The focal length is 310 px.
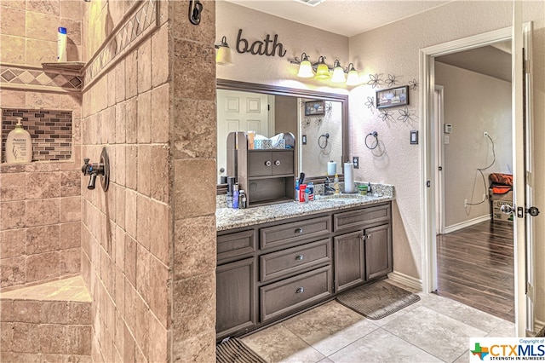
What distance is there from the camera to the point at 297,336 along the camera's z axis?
2.21 meters

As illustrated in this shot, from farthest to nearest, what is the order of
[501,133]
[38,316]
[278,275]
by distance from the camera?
[501,133], [278,275], [38,316]

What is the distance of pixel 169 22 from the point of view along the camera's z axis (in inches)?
30.1

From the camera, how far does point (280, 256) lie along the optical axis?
230 cm

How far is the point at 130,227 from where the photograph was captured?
1.06 meters

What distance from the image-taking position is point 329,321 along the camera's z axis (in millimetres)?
2381

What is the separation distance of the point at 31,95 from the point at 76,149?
0.39 metres

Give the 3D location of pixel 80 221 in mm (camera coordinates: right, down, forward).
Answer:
(-1274, 268, 2057)

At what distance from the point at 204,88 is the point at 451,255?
4010mm

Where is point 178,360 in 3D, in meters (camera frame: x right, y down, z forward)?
(-0.24, 0.46, 0.81)

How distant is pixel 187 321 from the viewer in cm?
81

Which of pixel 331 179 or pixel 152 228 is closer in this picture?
pixel 152 228

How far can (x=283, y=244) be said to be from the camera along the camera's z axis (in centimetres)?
232

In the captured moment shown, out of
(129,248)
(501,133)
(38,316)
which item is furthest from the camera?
(501,133)

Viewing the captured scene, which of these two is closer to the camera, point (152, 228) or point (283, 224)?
point (152, 228)

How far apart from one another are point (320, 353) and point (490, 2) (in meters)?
2.92

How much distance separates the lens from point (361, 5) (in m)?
2.70

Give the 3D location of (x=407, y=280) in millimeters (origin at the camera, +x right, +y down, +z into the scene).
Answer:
(1315, 967, 3021)

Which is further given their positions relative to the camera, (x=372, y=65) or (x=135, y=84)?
(x=372, y=65)

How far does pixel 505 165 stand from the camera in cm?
586

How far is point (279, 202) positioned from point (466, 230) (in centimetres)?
369

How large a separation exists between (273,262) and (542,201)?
193 centimetres

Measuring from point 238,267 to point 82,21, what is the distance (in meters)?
1.91
